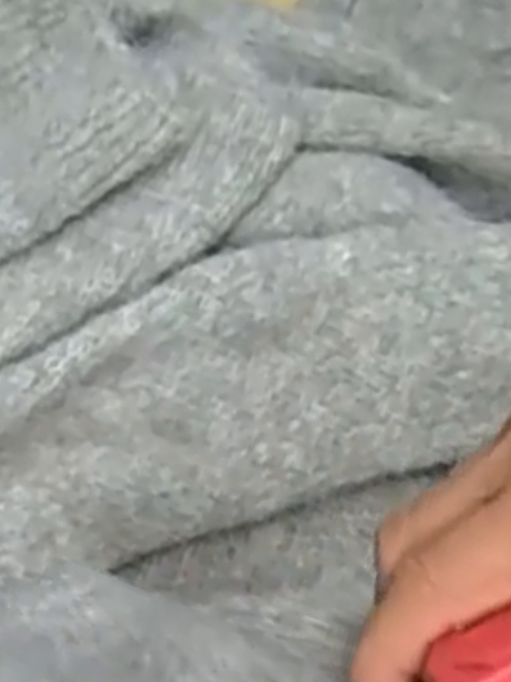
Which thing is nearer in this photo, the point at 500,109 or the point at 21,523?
the point at 21,523

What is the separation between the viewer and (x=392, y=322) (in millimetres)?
453

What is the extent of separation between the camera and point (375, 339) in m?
0.452

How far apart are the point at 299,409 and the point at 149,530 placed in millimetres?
78

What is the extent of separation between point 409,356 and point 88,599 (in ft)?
0.533

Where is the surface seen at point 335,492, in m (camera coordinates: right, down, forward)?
(0.031, 0.058, 0.460)

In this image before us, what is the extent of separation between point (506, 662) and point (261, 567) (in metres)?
0.204

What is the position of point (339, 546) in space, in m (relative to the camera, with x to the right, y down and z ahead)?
(0.033, 0.081, 0.470)

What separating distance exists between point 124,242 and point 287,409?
0.301 feet

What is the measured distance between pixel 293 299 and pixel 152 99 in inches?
3.79

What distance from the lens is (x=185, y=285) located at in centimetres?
44.6

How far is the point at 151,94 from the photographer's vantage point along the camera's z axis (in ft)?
1.469

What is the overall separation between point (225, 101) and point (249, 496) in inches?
6.27

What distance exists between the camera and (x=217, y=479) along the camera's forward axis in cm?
45.7

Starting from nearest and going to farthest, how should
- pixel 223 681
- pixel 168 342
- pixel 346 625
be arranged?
pixel 223 681, pixel 346 625, pixel 168 342

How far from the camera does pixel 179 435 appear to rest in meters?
0.464

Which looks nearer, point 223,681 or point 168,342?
point 223,681

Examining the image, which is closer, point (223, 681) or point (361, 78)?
point (223, 681)

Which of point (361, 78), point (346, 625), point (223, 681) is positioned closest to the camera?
point (223, 681)

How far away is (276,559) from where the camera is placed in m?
0.467

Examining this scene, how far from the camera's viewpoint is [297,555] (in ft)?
1.534

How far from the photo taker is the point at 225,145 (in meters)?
0.465

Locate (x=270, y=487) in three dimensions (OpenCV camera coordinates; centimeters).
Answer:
(0.6, 5.6, 45.3)
